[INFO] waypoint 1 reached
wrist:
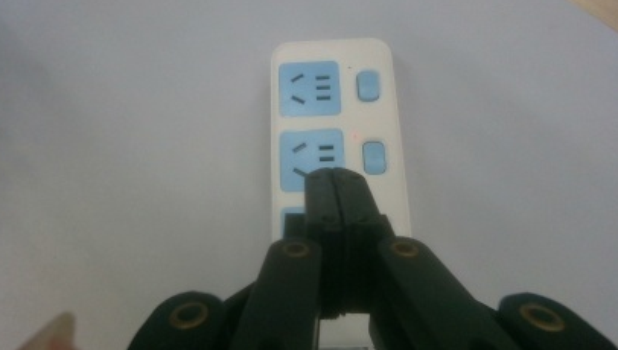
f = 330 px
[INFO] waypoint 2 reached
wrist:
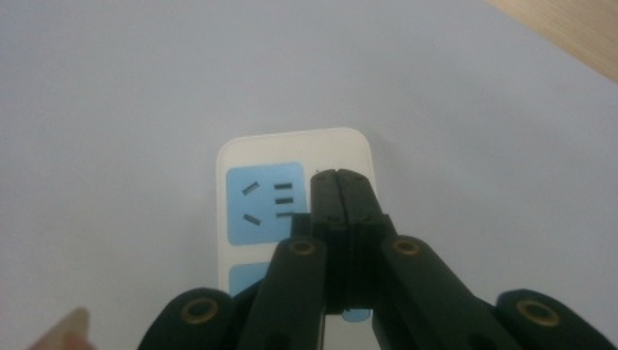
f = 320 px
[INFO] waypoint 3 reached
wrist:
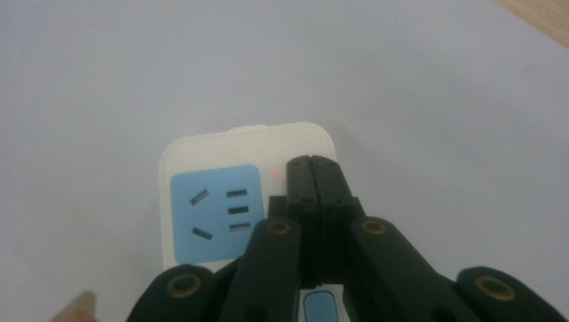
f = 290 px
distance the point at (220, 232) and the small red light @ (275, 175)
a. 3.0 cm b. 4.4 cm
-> a. 3.0 cm
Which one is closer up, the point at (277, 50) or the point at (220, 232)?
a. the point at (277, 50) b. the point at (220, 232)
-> b. the point at (220, 232)
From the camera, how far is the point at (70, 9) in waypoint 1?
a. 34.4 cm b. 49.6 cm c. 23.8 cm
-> c. 23.8 cm
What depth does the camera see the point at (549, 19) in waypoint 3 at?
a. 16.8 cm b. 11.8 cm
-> a. 16.8 cm
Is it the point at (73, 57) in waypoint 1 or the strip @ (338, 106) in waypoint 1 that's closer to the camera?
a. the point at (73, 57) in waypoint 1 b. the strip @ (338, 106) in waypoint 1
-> b. the strip @ (338, 106) in waypoint 1
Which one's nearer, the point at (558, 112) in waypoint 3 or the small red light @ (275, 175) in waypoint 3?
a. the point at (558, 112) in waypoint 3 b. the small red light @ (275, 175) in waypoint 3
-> b. the small red light @ (275, 175) in waypoint 3
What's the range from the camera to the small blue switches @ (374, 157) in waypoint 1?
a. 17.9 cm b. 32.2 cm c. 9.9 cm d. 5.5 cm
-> a. 17.9 cm
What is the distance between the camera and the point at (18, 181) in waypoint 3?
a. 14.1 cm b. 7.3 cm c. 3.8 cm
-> a. 14.1 cm
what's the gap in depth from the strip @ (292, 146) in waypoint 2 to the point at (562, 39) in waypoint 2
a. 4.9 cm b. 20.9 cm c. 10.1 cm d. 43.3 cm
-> a. 4.9 cm
